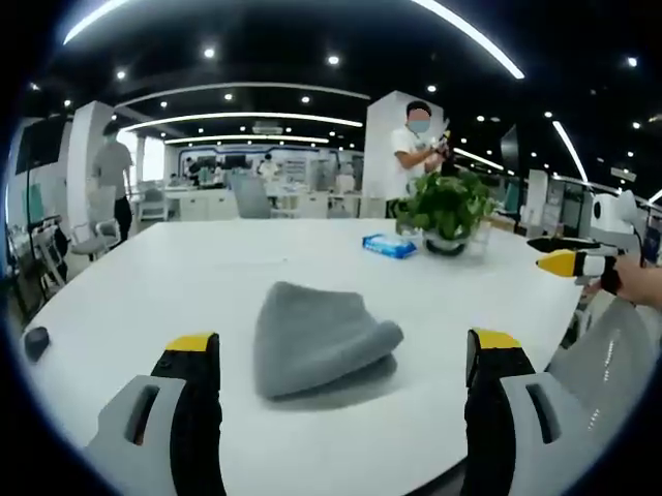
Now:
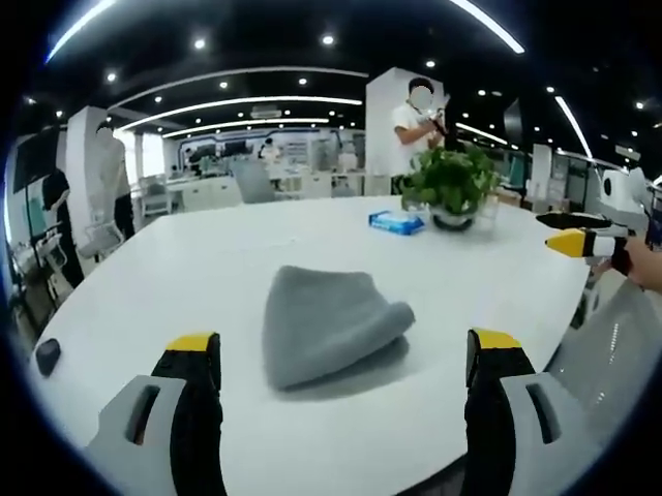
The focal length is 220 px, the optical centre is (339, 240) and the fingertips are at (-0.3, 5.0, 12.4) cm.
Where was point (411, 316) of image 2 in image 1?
[400, 335]
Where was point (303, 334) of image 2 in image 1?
[294, 347]
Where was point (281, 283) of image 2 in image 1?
[275, 297]
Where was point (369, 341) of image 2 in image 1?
[357, 357]
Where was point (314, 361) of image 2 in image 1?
[304, 373]
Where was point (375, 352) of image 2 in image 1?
[362, 369]
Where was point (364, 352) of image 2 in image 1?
[351, 368]
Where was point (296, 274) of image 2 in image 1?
[290, 290]
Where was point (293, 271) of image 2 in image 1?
[287, 286]
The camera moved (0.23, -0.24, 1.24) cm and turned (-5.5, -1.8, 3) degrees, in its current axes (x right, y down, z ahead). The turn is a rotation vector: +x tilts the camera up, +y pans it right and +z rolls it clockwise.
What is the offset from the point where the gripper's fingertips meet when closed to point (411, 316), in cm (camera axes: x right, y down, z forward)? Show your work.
In image 1: (400, 335)
Lens distortion: small
Without the rotation = (400, 335) rotated by (5.5, 1.8, -3) degrees = (409, 308)
Disparity in y = 308 - 316 = -8 px, too small to triangulate
Depth: about 23.6 cm
Right of the camera: about 8.4 cm
Down from the camera: about 8.9 cm
Offset = (right, down, depth) - fingertips = (8.4, 8.9, 23.6) - (-0.3, 5.0, 12.4) = (8.7, 3.9, 11.2) cm
If I closed now, would that point be between the fingertips? no
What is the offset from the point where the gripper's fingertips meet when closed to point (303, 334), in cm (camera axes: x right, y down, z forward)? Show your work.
In image 1: (294, 347)
Lens distortion: too large to triangulate
Depth: about 24.8 cm
Right of the camera: about -4.3 cm
Down from the camera: about 11.4 cm
Offset = (right, down, depth) - fingertips = (-4.3, 11.4, 24.8) - (-0.3, 5.0, 12.4) = (-4.0, 6.4, 12.4) cm
If I closed now, would that point be between the fingertips? no
